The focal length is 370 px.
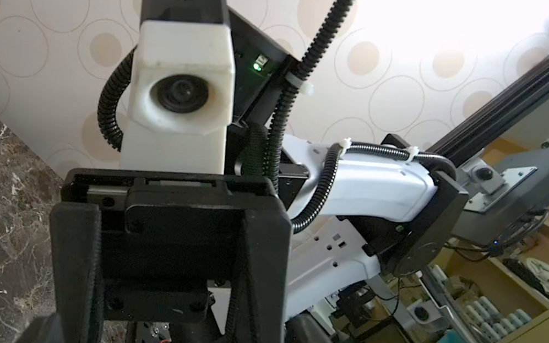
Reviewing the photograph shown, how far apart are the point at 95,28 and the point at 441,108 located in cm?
67.2

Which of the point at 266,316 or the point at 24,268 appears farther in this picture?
the point at 24,268

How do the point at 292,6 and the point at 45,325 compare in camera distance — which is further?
the point at 292,6

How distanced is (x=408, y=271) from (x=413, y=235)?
0.054 meters

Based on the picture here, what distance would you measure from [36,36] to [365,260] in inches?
23.84

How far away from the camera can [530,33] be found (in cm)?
80.7

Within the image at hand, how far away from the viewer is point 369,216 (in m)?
0.483

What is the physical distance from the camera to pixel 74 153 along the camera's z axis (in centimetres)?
65.4

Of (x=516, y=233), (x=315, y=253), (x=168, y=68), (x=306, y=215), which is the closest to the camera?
(x=168, y=68)

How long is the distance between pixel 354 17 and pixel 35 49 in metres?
0.581

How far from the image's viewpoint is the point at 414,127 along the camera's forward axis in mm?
823

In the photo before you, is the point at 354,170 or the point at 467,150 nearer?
the point at 354,170

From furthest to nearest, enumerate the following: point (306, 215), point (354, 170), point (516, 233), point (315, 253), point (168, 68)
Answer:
point (516, 233) → point (315, 253) → point (354, 170) → point (306, 215) → point (168, 68)

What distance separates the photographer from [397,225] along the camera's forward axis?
0.476 meters

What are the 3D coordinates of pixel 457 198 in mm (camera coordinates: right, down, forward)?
(177, 21, 455)

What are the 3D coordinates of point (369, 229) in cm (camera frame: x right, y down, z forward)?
(10.0, 5.9, 48.5)

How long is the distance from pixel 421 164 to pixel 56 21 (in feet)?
1.929

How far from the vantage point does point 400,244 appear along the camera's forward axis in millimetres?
484

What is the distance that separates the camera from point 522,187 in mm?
773

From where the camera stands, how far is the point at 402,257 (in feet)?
1.580

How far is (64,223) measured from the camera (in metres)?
0.128

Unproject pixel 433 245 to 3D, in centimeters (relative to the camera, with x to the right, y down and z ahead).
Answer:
(16.6, 7.3, 49.3)

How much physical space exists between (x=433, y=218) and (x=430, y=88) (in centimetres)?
40.8
